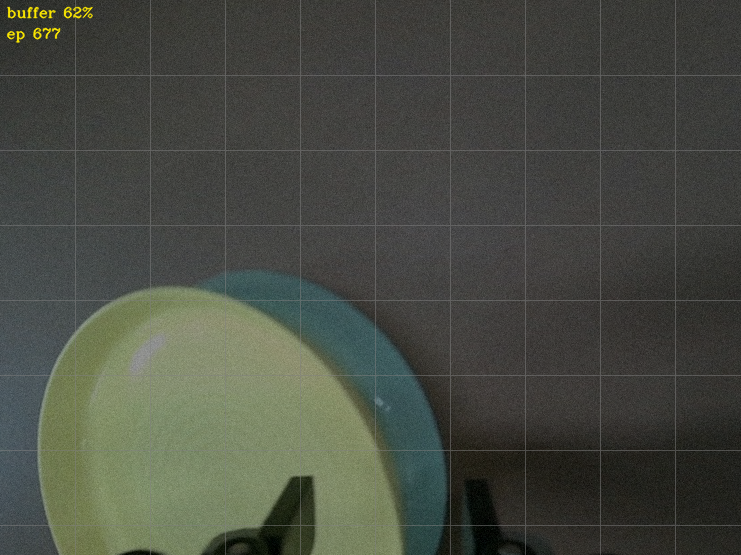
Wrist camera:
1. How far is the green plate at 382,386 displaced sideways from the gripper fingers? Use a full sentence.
The off-center distance of the green plate at 382,386 from the gripper centerline is 0.6 centimetres left.
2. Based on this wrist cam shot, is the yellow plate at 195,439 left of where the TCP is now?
Yes.
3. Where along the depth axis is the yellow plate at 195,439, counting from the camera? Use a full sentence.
The yellow plate at 195,439 appears at a camera distance of 24.4 centimetres.
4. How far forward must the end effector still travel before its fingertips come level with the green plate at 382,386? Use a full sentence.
Only counting the approach direction, the green plate at 382,386 is forward of the fingertip plane by 5.5 centimetres.
